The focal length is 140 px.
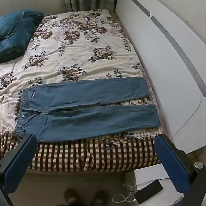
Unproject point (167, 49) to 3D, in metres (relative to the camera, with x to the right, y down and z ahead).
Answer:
(0.400, -0.321, 0.749)

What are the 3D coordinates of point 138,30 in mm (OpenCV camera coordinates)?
(318, -620, 1061)

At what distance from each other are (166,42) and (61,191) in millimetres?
1318

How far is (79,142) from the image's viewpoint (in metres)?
0.697

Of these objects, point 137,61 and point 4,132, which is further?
point 137,61

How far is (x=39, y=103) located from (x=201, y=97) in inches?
35.01

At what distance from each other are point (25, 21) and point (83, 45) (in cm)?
76.8

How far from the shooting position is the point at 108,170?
655 millimetres

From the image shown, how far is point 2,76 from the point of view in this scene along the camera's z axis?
94.6 centimetres

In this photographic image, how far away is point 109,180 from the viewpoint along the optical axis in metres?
1.003

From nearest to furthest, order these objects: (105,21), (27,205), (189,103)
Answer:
1. (189,103)
2. (27,205)
3. (105,21)

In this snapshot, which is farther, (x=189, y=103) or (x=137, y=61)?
(x=137, y=61)

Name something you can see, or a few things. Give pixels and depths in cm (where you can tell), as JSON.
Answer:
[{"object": "checked bed skirt", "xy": [85, 156], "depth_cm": 64.4}, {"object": "cable", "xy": [123, 198]}]

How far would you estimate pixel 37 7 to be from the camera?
4.856 ft

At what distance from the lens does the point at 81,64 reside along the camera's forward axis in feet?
3.287

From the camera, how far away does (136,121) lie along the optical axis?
2.494 feet

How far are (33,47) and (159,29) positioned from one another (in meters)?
1.103

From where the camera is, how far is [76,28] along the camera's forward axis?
4.132 feet
